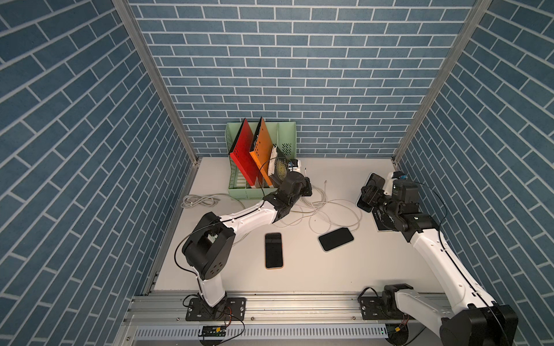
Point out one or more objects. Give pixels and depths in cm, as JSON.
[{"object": "phone with orange case", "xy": [273, 241], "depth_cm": 89.1}]
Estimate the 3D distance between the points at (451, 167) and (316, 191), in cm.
57.5
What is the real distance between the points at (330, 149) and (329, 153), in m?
0.037
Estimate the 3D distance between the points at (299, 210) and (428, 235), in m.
0.574
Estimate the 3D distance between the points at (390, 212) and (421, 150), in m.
0.584
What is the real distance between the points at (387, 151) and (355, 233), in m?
0.581
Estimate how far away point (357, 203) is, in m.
0.804
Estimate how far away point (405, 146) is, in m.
1.193
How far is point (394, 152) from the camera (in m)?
1.257
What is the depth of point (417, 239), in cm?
52.8
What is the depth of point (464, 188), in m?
0.801
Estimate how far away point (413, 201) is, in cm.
59.5
